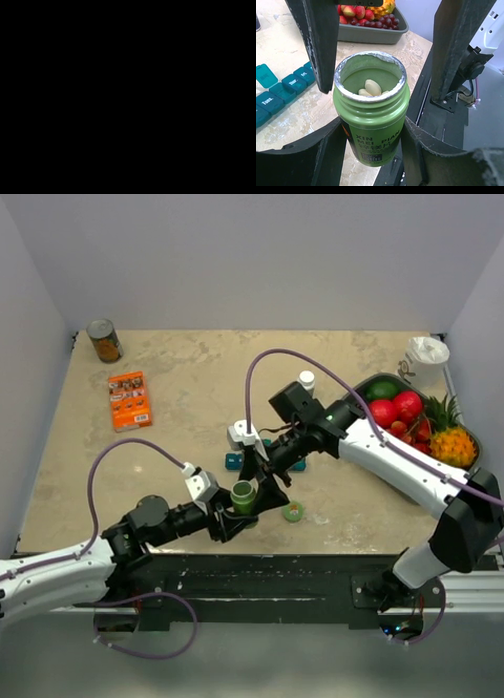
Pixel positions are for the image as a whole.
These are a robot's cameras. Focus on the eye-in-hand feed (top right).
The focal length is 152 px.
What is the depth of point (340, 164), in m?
0.12
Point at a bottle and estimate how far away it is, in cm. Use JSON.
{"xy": [372, 116], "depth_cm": 8.3}
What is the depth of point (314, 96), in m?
0.32
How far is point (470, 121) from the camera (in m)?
0.40
